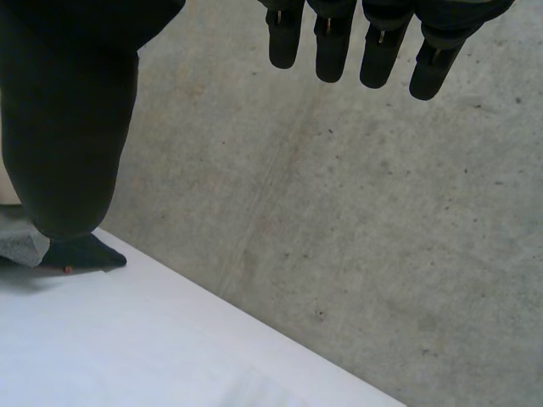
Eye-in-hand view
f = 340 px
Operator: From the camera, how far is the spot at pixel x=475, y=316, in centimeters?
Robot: Approx. 59.9 centimeters.
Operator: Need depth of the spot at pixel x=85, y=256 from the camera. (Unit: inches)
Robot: Approx. 23.3 inches.
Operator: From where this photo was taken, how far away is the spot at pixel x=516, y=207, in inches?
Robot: Approx. 23.2 inches.
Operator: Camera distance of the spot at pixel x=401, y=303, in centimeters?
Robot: Approx. 63.6 centimeters.
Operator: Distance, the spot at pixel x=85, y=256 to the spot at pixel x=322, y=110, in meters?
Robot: Approx. 0.536 meters.
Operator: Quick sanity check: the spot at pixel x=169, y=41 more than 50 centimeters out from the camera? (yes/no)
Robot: Yes.
